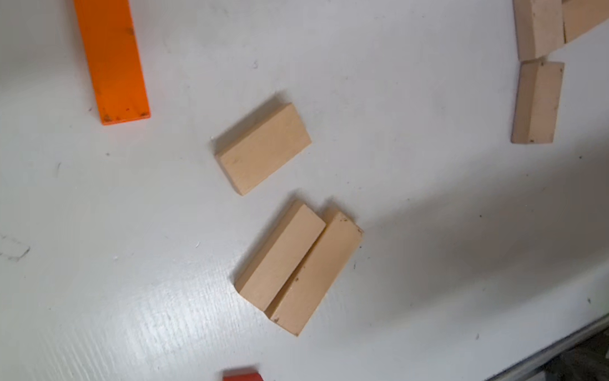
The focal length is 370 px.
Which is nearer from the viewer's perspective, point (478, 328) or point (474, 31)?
point (474, 31)

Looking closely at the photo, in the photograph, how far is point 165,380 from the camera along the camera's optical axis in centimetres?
24.4

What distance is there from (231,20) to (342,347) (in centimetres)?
24.4

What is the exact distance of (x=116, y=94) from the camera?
19.7 cm

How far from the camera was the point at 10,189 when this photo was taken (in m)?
0.19

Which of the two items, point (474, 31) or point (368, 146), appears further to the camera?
point (474, 31)

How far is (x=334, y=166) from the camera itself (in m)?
0.28

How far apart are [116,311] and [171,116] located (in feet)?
0.41

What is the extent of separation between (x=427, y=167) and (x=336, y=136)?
84mm

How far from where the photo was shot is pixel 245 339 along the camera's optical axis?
26.8 cm

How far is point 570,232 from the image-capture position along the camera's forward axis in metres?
0.40

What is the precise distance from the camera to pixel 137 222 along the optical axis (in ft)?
0.73

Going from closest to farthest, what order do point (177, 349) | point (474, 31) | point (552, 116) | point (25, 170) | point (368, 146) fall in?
point (25, 170)
point (177, 349)
point (368, 146)
point (474, 31)
point (552, 116)

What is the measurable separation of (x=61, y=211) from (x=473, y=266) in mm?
331

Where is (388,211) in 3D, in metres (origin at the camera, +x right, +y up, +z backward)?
(0.061, -0.017, -0.307)

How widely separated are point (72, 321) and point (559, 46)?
0.41 meters

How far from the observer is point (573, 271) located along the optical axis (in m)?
0.41

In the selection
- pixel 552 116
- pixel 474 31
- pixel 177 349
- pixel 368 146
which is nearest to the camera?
pixel 177 349

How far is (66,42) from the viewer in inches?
7.62

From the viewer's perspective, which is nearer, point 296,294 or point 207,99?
point 207,99

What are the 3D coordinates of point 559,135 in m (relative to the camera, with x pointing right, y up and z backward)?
(0.213, 0.042, -0.376)

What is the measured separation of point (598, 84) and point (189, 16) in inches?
14.09

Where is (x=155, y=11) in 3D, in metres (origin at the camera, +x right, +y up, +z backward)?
(-0.089, 0.099, -0.213)
